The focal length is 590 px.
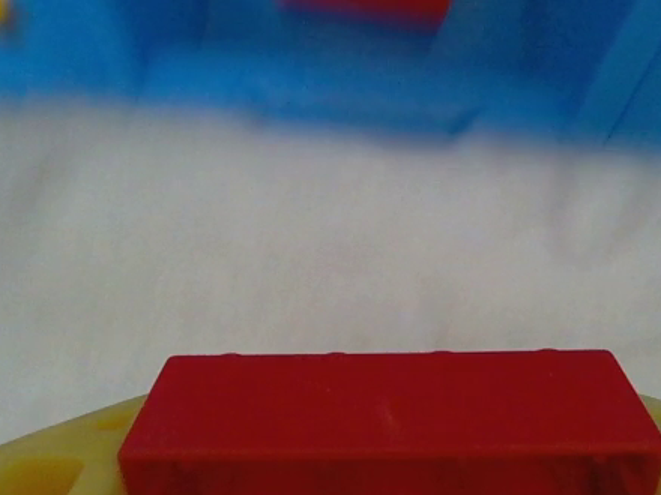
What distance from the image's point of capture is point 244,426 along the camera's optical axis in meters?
0.072

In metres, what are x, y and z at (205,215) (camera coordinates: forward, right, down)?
(0.231, -0.048, -0.013)

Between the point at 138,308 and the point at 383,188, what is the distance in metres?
0.104

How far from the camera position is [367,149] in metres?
0.228

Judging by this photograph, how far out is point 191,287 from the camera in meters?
0.232

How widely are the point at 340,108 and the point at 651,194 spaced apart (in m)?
0.134

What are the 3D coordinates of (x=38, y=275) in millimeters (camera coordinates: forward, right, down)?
(234, -111, 10)

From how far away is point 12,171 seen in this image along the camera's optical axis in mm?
234

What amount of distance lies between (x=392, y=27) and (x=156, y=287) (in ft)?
0.444

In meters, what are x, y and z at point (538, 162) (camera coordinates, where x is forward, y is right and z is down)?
(0.225, 0.082, -0.033)

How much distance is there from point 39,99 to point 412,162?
146 mm

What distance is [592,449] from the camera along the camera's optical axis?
0.066 m

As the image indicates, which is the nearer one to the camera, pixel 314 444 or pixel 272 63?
pixel 314 444

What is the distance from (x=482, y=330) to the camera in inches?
8.93

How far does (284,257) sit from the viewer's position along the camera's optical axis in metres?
0.230

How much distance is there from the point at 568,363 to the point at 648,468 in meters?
0.016

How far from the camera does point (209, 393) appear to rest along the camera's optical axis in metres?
0.079

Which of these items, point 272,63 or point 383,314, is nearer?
point 272,63

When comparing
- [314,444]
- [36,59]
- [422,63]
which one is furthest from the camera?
[422,63]

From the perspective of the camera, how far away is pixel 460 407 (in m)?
0.073

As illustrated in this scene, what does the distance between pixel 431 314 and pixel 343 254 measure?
0.041m

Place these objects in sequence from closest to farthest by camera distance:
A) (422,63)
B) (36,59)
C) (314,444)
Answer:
(314,444)
(36,59)
(422,63)

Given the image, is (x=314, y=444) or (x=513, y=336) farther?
(x=513, y=336)
